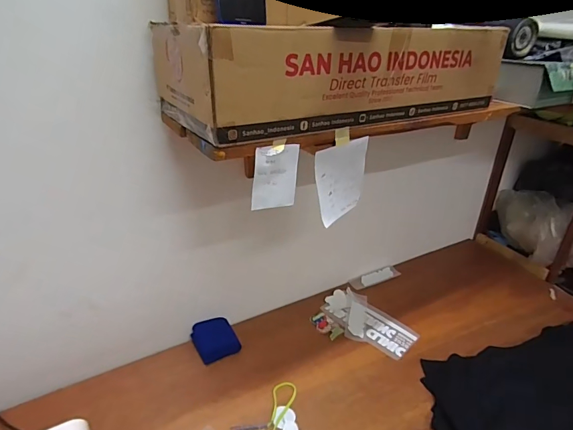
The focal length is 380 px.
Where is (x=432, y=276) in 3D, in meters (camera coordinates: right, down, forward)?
(0.537, 0.228, 1.411)

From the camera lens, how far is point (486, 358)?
0.97 m

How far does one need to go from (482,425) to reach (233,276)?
27.65 inches

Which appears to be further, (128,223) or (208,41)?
(128,223)

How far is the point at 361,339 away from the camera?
3.663 ft

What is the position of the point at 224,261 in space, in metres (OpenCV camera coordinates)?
(-0.176, 0.132, 1.086)

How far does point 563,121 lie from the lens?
1.28 metres

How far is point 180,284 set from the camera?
1.06 meters

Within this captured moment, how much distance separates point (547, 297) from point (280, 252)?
3.036 ft

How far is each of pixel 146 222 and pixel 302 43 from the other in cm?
66.9

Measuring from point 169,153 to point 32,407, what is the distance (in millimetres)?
692

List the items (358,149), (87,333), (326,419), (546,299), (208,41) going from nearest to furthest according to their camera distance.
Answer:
(208,41)
(358,149)
(326,419)
(87,333)
(546,299)

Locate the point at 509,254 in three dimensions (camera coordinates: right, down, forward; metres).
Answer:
(0.895, 0.160, 1.535)

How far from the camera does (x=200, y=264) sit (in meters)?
1.07

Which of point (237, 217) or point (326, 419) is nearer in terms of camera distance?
point (326, 419)

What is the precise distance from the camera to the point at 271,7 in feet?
2.02

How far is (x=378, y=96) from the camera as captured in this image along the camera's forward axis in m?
0.66

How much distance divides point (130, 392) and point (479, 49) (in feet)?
3.62

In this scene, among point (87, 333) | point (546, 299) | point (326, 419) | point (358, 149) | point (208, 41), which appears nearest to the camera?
point (208, 41)

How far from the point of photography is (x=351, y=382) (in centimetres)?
98.5

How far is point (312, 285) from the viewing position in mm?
1279

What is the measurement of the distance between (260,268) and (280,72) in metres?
0.72

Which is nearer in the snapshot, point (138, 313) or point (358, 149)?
point (358, 149)
